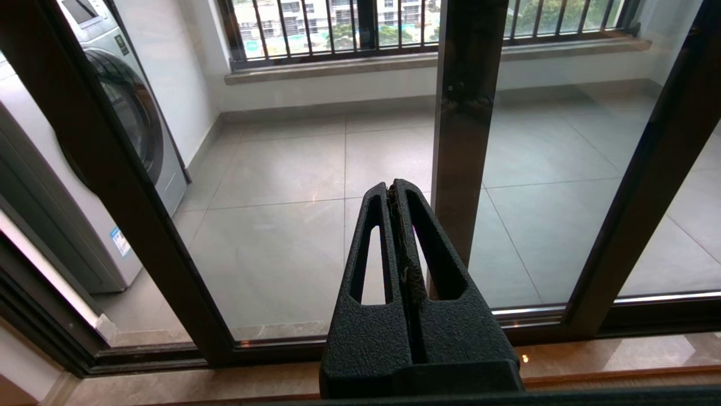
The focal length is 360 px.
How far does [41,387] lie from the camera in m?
0.888

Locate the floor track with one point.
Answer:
(281, 353)

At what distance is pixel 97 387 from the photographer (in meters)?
0.971
